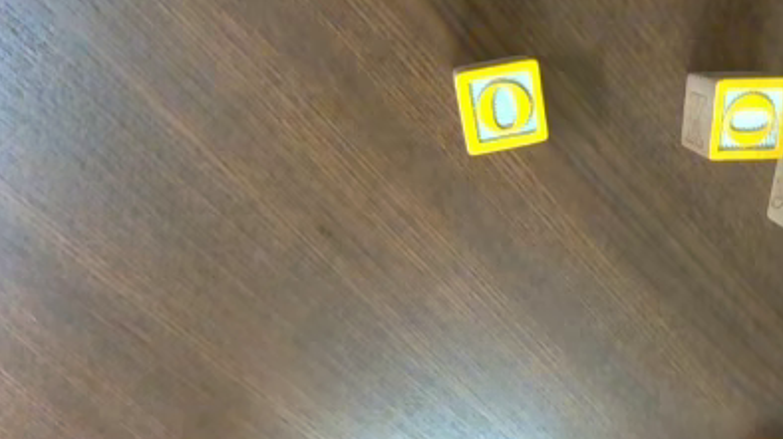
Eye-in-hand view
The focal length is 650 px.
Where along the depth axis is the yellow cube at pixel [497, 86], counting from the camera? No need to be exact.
Close to 0.23 metres.
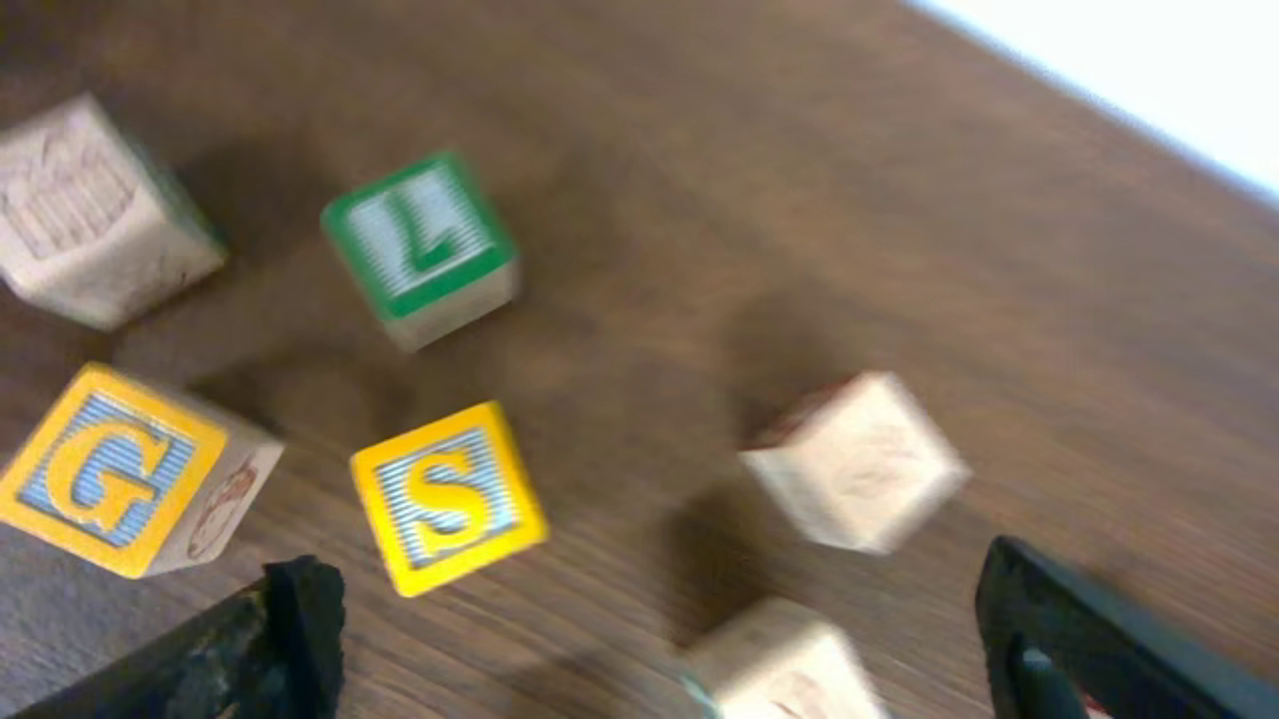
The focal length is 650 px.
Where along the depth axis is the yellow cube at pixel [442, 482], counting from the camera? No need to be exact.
Close to 0.13 metres.
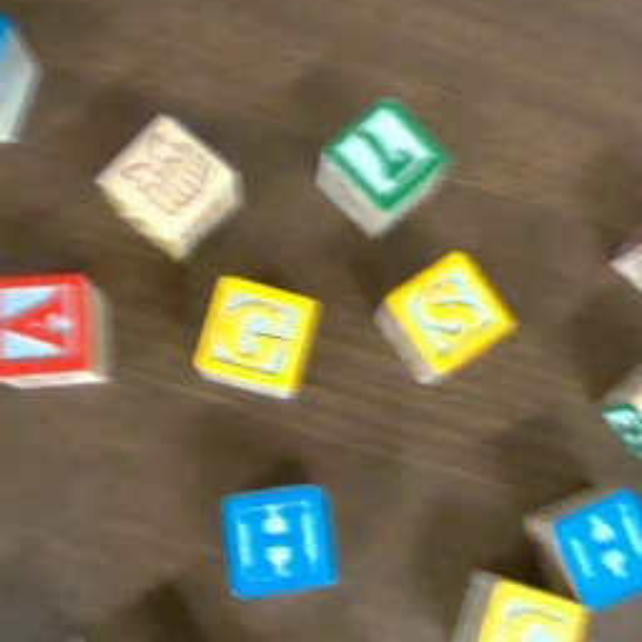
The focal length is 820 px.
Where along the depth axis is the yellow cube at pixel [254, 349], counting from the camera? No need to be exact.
Close to 0.25 metres.
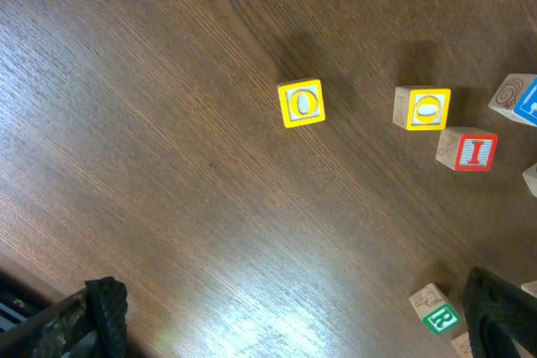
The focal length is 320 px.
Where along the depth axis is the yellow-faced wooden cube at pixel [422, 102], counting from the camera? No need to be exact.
Close to 0.24 metres.
